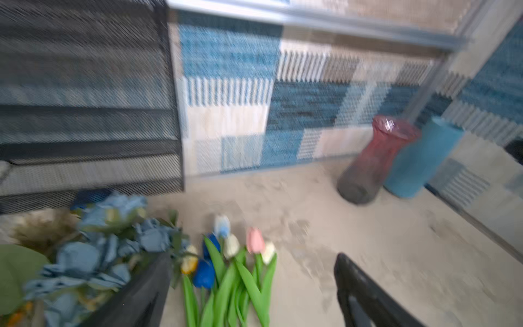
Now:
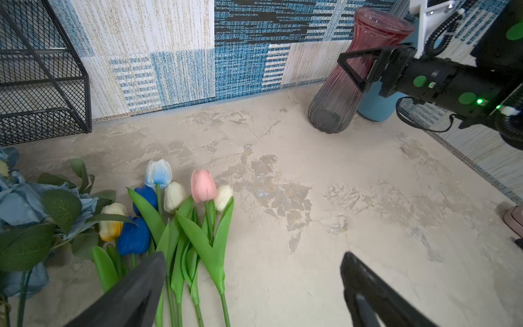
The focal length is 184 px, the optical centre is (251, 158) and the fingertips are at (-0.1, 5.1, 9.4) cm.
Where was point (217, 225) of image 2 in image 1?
[264, 275]
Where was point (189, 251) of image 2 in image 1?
[242, 293]
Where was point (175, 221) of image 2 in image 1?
[234, 266]
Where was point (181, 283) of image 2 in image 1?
[235, 319]
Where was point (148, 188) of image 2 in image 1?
[213, 237]
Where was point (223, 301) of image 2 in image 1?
out of view
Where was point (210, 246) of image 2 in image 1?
[260, 293]
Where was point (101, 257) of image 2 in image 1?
[188, 287]
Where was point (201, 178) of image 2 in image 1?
[255, 235]
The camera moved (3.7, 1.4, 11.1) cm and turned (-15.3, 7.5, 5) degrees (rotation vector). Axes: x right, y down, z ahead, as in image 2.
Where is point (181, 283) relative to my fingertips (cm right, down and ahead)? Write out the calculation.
In image 1: (235, 319)
Lens distortion: small
With the camera's turn undone = (235, 319) rotated by (15.3, -7.5, -5) degrees = (225, 250)
Disparity in x = 225 - 181 = 44 px
Pixels from centre = 225 - 251 = -26 px
Depth = (focal length * move right - pixels from centre * move ahead) / disparity = (184 * 3.7 - (-26) * 11.1) / 44 = (680.8 - (-288.6)) / 44 = 969.4 / 44 = 22.0 cm
Right of the camera: about -8.4 cm
Down from the camera: about 14.1 cm
From the fingertips = (right, down, depth) - fingertips = (-8.4, 14.1, 22.0) - (-0.1, 5.1, 9.4) = (-8.3, 9.0, 12.6) cm
Is that point where the fingertips would close? no
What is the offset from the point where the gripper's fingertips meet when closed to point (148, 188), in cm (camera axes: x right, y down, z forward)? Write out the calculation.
In image 1: (213, 237)
Lens distortion: small
With the camera's turn undone = (213, 237) rotated by (15.3, -7.5, -5) degrees = (196, 189)
Disparity in x = 196 - 148 = 48 px
Pixels from centre = 196 - 251 = -55 px
Depth = (focal length * move right - pixels from centre * move ahead) / disparity = (184 * 3.7 - (-55) * 11.1) / 48 = (680.8 - (-610.5)) / 48 = 1291.3 / 48 = 26.9 cm
Right of the camera = (x - centre x) * depth / focal length = (148 - 251) * 26.9 / 184 = -15.1 cm
Down from the camera = (y - centre y) * depth / focal length = (188 - 158) * 26.9 / 184 = 4.4 cm
From the fingertips = (right, down, depth) - fingertips = (-15.1, 4.4, 26.9) - (-0.1, 5.1, 9.4) = (-15.0, -0.7, 17.5) cm
Is that point where the fingertips would close? no
